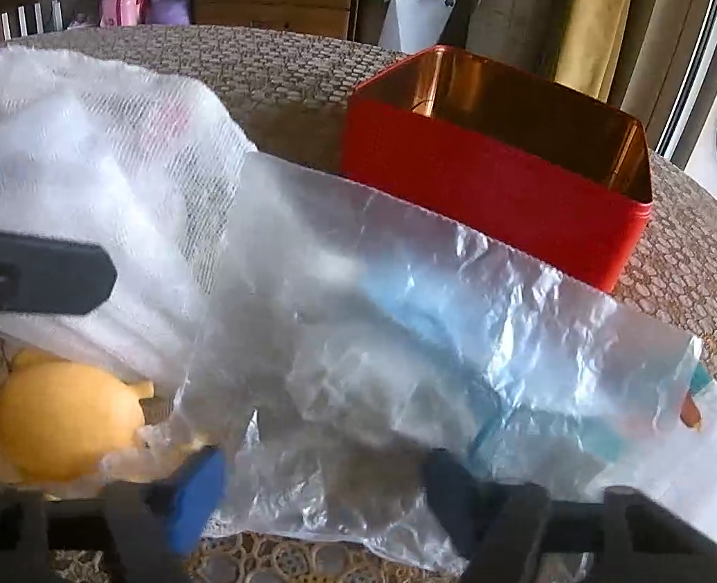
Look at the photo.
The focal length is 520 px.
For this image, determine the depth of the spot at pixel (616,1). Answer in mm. 1156 mm
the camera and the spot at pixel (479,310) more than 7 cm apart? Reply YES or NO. YES
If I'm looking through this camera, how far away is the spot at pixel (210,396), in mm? 162 mm
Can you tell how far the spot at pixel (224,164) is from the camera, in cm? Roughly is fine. 17 cm
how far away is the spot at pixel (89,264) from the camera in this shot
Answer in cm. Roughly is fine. 11 cm
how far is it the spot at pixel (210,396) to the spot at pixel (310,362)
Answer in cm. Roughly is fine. 3 cm
